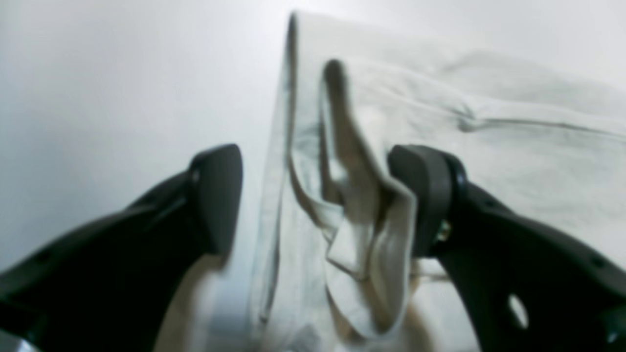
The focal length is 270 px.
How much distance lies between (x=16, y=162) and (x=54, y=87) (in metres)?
0.034

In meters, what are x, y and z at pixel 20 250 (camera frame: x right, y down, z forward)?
(-0.123, 0.030, 0.107)

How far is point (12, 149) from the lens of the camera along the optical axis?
10.4 cm

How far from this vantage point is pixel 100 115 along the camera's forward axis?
10.8cm

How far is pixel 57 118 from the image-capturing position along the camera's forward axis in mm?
106

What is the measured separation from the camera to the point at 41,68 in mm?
104

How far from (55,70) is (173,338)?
4.78 inches

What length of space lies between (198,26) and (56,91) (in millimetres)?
63

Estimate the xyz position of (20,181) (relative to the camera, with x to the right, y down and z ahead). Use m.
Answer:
(-0.121, 0.001, 0.106)

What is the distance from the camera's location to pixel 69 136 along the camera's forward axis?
0.107 m

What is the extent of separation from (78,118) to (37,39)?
35mm

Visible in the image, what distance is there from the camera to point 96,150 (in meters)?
0.109

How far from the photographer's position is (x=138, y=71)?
0.110 meters

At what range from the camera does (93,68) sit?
4.22 inches

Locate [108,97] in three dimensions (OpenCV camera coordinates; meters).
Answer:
(-0.086, -0.034, 0.108)

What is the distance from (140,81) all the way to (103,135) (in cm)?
2.7

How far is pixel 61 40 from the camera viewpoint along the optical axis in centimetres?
10.5
